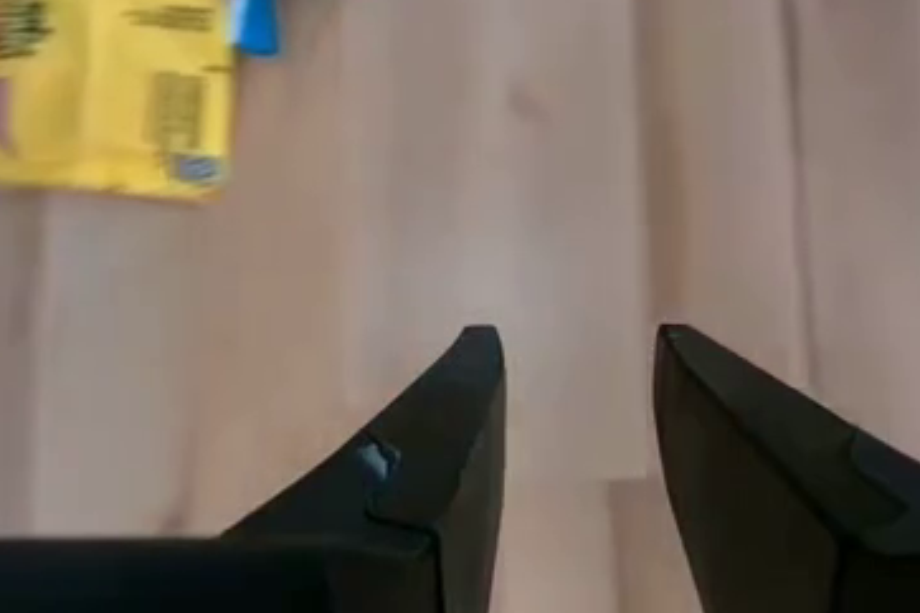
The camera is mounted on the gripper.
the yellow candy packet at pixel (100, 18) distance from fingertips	0.20 m
